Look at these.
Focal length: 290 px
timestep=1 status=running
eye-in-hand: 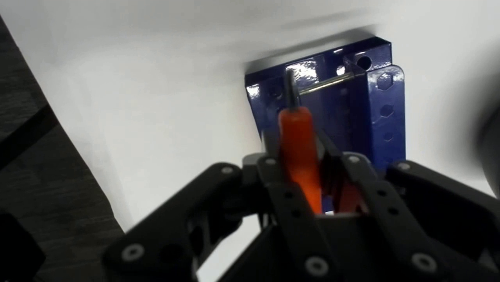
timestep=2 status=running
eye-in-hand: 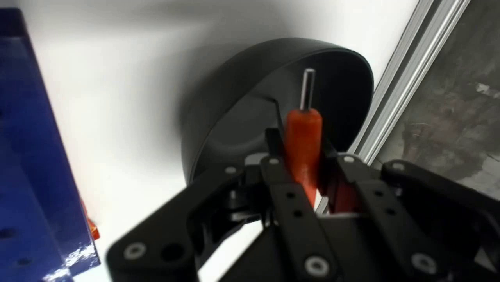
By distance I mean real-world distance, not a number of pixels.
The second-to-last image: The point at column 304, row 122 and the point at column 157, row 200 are 22.3 centimetres apart.
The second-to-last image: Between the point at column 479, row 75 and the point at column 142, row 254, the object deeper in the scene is the point at column 479, row 75.
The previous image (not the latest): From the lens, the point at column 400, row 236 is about 7.9 centimetres away.
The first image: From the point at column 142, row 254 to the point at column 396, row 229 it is 7.1 centimetres.
